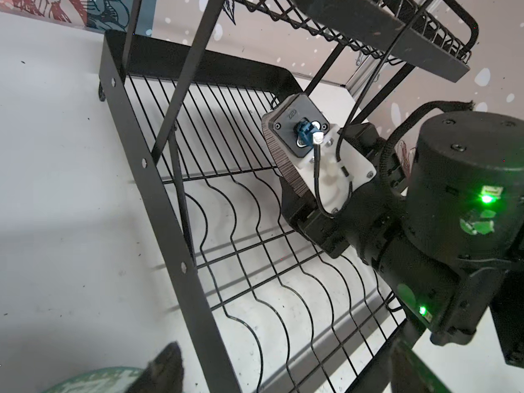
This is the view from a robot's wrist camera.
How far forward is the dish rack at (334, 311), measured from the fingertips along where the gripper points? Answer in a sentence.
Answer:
The axial distance from the jaws to the dish rack at (334, 311) is 6.7in.
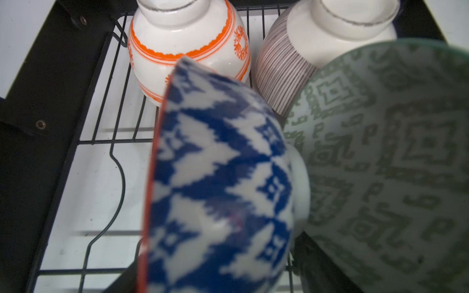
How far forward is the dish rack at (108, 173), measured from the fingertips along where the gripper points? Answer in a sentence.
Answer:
The axial distance from the jaws to the dish rack at (108, 173) is 2.7in.
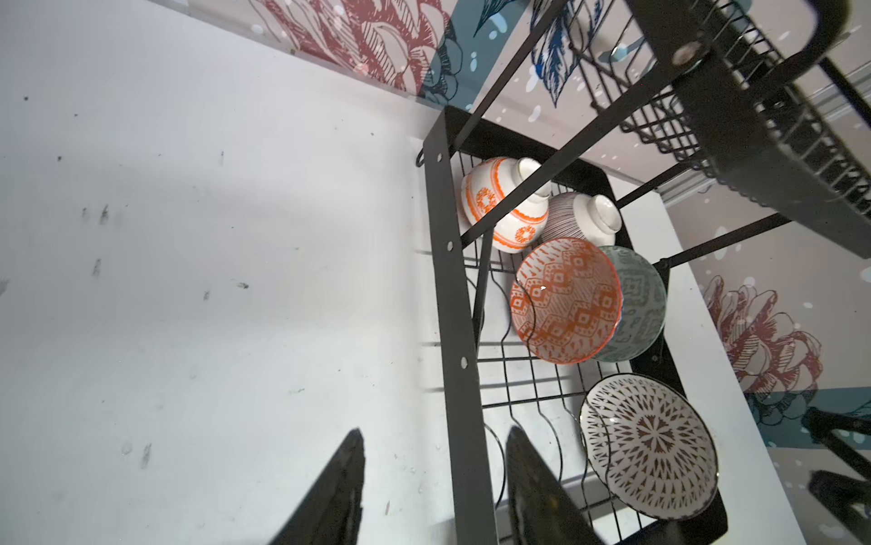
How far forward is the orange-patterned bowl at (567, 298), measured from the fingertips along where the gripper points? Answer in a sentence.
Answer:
The axial distance from the jaws to the orange-patterned bowl at (567, 298) is 8.8in.
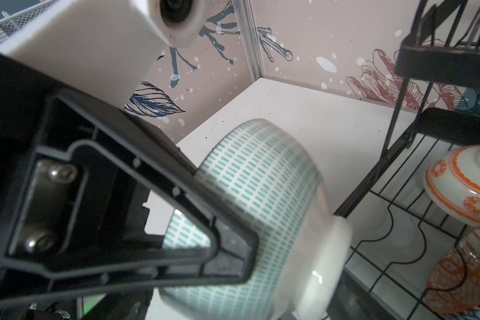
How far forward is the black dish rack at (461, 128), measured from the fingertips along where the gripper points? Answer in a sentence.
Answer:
The axial distance from the jaws to the black dish rack at (461, 128) is 8.1in.
